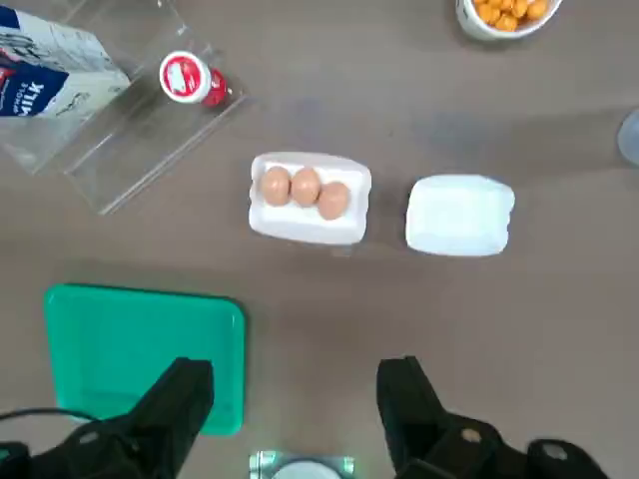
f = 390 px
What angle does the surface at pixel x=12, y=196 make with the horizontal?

about 0 degrees

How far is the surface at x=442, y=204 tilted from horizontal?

about 3 degrees

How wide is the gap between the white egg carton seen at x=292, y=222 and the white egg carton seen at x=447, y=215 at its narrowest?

about 0.056 m

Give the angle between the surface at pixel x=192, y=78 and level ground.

about 12 degrees

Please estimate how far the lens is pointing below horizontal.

about 74 degrees

